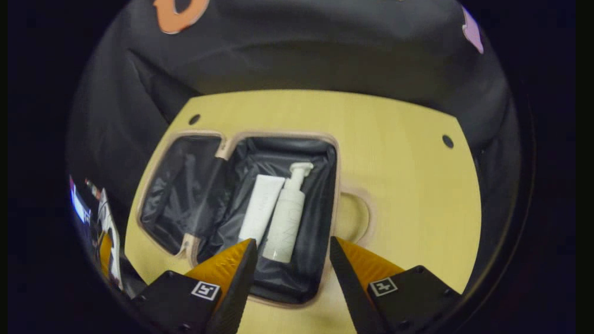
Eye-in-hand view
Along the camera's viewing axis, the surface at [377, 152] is 17.1 in out.
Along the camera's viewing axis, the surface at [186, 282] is 2.7 in out.
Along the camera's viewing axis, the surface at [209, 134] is 15.2 in out.
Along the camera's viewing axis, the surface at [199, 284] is 2.7 in out.
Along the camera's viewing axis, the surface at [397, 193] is 14.7 in out.
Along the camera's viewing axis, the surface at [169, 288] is 2.3 in out.
